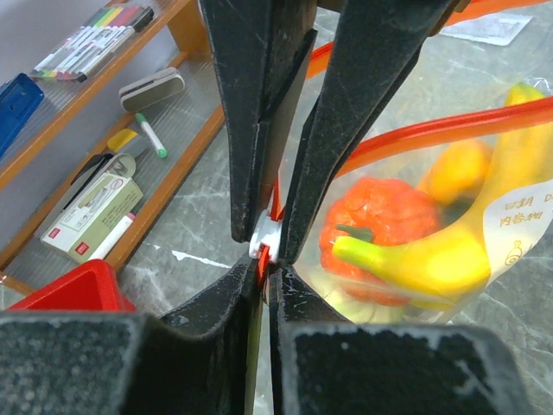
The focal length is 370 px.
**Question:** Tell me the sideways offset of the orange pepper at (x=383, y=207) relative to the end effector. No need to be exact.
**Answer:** Maybe 6 centimeters to the right.

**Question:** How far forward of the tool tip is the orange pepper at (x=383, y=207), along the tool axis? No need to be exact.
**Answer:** Around 6 centimeters to go.

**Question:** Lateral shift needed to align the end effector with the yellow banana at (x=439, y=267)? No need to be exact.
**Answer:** I'd say 8 centimeters to the right.

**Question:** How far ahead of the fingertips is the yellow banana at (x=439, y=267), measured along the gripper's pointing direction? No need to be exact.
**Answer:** The yellow banana at (x=439, y=267) is 1 centimeter ahead.

